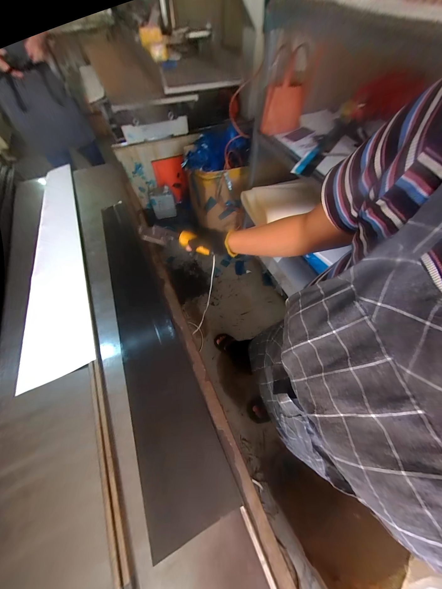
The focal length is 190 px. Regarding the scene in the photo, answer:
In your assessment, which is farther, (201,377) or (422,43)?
(422,43)

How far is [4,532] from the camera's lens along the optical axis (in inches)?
12.14

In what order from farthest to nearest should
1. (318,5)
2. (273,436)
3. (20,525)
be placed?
1. (273,436)
2. (318,5)
3. (20,525)

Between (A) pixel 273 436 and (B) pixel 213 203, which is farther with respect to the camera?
(B) pixel 213 203

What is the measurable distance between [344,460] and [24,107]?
6.555ft

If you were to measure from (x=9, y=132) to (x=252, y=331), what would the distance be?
6.894ft

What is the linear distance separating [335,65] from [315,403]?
49.10 inches

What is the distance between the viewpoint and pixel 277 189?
106.1 centimetres

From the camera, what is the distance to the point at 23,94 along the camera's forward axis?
102.9 cm

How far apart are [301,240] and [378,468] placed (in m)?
0.341

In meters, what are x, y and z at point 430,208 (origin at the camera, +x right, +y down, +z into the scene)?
(0.156, -0.065, 0.139)

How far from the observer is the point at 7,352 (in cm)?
44.0

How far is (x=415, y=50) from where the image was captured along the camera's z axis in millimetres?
681

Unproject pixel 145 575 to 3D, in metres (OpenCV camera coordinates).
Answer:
(-0.119, 0.441, 0.292)

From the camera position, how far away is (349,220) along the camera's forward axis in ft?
0.740

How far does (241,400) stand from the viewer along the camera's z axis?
1.113 m

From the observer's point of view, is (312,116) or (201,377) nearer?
(201,377)

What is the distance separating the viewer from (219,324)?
131.3 cm

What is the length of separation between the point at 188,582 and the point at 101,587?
13.2 cm

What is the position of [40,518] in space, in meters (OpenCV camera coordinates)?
(-0.306, 0.382, 0.317)

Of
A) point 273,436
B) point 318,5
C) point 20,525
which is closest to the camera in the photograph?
point 20,525

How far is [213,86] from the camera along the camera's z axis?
37.08 inches

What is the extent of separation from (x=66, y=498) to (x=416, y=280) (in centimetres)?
59.7
